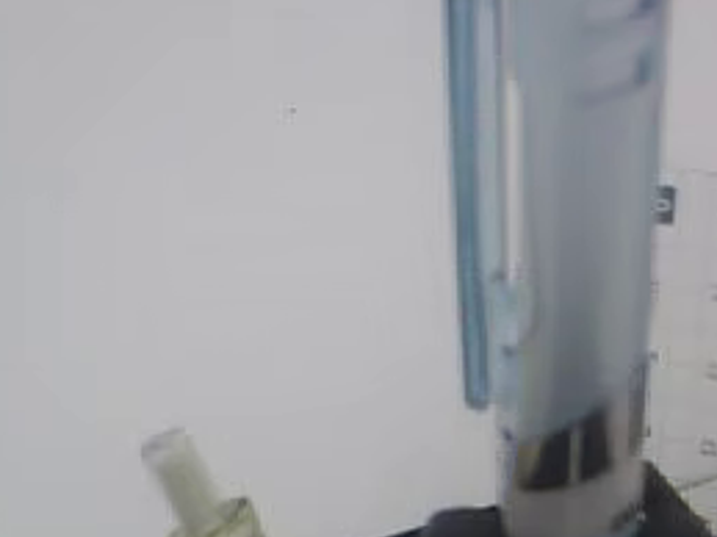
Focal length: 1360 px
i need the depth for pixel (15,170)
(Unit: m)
It's 0.502 m away.

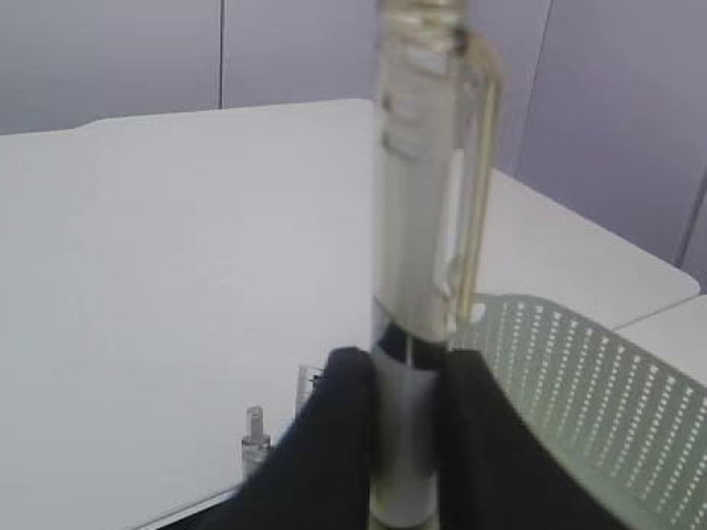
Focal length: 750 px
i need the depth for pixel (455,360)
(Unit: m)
It's 0.113 m away.

